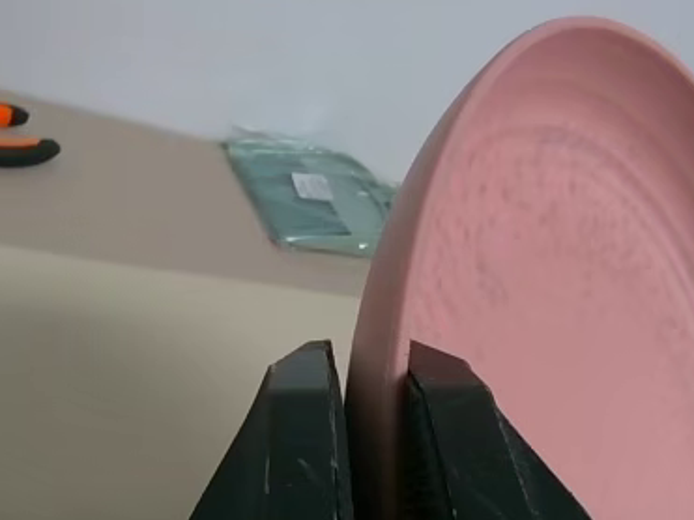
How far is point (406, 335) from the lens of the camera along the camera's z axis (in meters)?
0.086

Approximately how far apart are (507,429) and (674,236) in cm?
14.9

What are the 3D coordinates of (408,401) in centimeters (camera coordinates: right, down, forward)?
(0.7, 1.5, 8.0)

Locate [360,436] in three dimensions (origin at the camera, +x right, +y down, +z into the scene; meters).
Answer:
(0.001, 0.020, 0.083)

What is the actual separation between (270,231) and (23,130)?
18.2 centimetres

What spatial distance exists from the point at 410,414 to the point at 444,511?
0.048 ft

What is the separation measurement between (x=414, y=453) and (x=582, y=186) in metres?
0.118

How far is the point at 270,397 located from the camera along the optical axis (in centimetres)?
7.6

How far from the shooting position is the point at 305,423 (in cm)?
7.2

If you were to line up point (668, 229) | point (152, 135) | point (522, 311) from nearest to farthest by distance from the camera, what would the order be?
point (522, 311) < point (668, 229) < point (152, 135)

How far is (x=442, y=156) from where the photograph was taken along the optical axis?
0.332 feet

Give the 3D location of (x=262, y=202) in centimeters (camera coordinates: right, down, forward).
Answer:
(-6.4, -4.3, 56.3)

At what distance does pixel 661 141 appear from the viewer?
0.192 meters

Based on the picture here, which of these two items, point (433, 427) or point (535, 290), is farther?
point (535, 290)

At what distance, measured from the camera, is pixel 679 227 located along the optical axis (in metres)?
0.204

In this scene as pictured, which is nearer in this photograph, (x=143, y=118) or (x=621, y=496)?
(x=621, y=496)

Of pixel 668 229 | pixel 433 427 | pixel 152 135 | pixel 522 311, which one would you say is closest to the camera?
pixel 433 427

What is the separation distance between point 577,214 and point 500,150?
33 mm

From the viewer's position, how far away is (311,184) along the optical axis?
60.3cm

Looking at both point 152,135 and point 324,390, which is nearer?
point 324,390

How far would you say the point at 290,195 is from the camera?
58.3 cm

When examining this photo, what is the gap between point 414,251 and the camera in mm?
89

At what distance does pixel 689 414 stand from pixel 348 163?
474 millimetres
